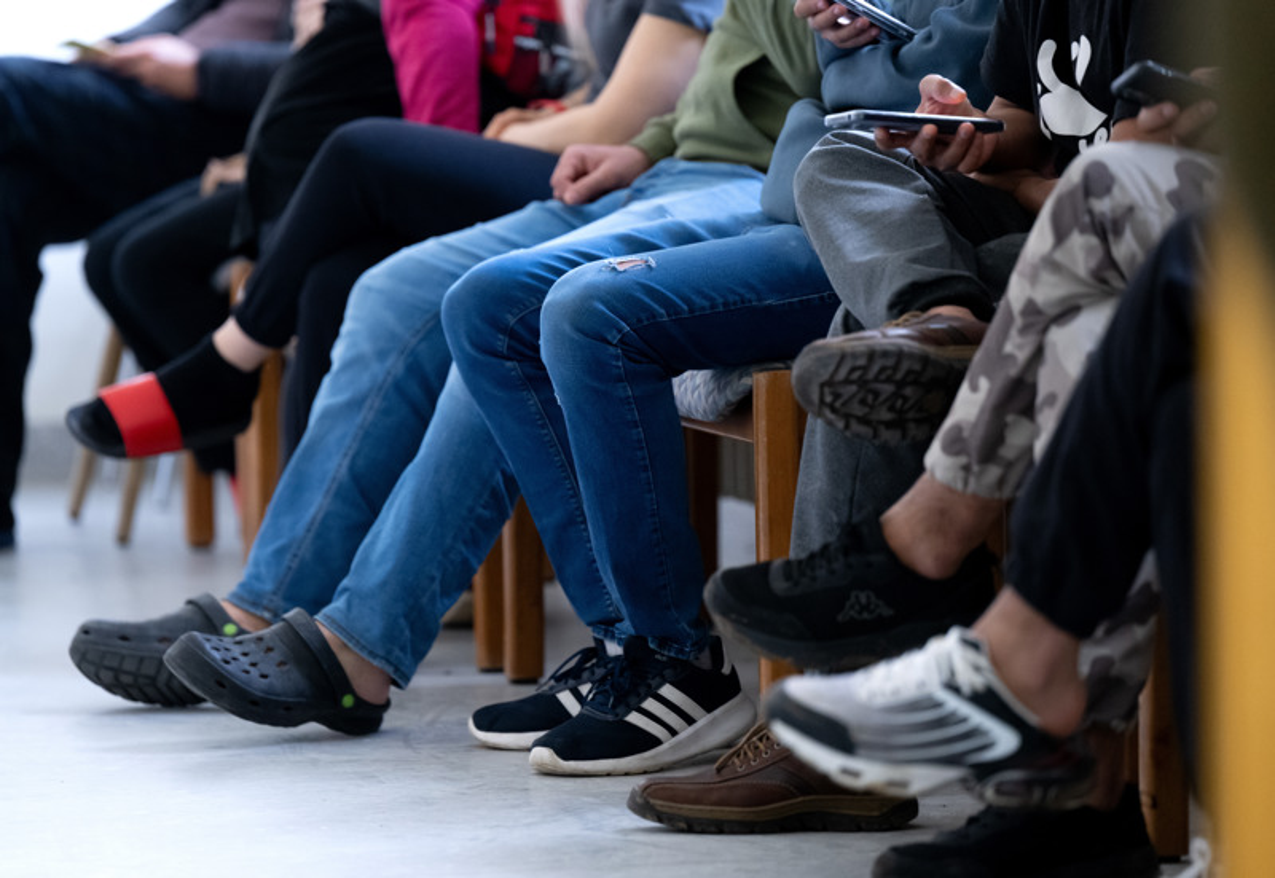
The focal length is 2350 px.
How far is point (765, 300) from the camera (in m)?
2.400
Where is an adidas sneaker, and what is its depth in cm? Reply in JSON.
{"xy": [649, 716], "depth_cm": 247.8}
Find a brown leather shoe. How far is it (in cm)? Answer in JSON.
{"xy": [762, 797], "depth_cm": 220.2}
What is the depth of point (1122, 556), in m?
1.738
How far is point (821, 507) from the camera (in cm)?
218.0
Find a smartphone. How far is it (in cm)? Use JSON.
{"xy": [909, 121], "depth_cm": 220.5}
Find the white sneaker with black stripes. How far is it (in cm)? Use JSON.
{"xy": [928, 729], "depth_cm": 176.6}
